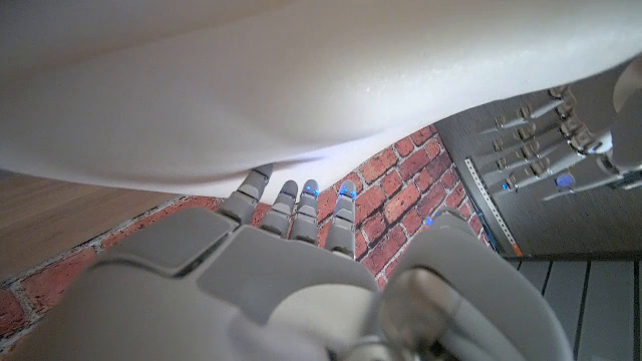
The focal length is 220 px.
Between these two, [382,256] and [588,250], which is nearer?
[382,256]

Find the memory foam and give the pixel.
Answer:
(331, 91)

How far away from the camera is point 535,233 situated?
172.5cm

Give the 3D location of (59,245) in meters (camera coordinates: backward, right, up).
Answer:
(-0.330, -0.392, -0.077)

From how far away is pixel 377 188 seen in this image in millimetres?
701

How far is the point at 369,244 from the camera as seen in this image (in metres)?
0.635

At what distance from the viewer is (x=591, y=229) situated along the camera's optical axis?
4.797 feet

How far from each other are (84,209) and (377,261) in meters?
0.600

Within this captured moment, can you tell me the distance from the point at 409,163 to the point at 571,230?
162.7 centimetres

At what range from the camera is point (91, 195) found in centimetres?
27.1

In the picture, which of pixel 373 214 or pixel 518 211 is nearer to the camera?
pixel 373 214

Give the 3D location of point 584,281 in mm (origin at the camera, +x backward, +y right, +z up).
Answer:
(-1485, 1720, -570)

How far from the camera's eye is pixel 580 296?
1.437 metres

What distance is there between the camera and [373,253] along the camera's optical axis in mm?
634

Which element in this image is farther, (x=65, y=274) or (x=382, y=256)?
(x=382, y=256)

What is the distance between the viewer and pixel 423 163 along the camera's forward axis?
83.2 cm

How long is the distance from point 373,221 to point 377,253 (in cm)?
8.5

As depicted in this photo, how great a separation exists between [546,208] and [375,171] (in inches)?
65.30
